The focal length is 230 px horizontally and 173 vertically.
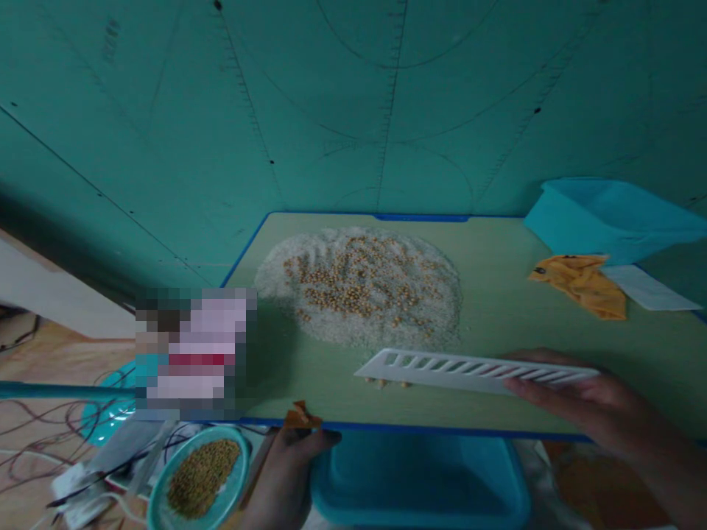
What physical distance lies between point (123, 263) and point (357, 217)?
2.630ft

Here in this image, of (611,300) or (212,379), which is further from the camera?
(611,300)

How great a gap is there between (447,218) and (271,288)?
0.386 meters

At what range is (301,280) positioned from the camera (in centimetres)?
33.3

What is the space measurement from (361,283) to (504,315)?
0.190 m

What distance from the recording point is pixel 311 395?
23.0cm

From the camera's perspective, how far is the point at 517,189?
43.8cm

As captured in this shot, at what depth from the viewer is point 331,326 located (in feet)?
0.920

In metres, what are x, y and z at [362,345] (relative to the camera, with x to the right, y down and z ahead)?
(0.011, 0.125, 0.270)

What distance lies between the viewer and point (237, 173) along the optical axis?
1.395 ft

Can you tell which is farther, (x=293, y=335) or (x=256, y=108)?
(x=256, y=108)

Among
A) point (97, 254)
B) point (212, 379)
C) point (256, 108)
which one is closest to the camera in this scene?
point (212, 379)

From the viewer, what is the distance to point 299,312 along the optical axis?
29.4 cm

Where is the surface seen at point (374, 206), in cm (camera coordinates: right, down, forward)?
(4.3, -16.1, 48.5)

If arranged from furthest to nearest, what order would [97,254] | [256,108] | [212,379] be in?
[97,254] → [256,108] → [212,379]

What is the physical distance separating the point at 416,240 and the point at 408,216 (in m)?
0.107

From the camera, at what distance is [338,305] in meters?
0.298

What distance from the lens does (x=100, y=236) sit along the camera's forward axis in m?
0.617

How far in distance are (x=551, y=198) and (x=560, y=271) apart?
0.538ft

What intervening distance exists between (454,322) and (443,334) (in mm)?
28

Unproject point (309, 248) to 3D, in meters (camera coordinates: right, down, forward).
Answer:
(-0.073, -0.037, 0.385)

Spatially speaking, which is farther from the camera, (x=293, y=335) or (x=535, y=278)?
(x=535, y=278)

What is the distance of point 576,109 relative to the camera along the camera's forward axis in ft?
1.049
